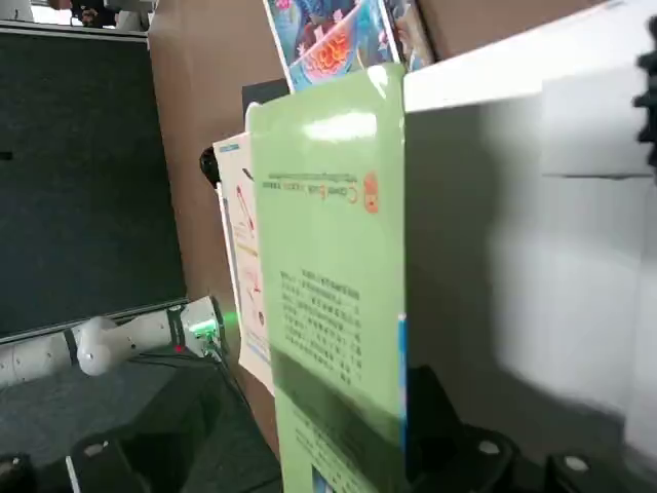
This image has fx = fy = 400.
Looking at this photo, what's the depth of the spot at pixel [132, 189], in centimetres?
170 cm.
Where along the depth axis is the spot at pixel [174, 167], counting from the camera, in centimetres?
158 cm.
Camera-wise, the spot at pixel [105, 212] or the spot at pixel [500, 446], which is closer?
The spot at pixel [500, 446].
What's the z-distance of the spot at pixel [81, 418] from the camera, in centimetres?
118 cm.
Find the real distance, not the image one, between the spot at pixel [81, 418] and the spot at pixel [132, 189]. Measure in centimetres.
93 cm.
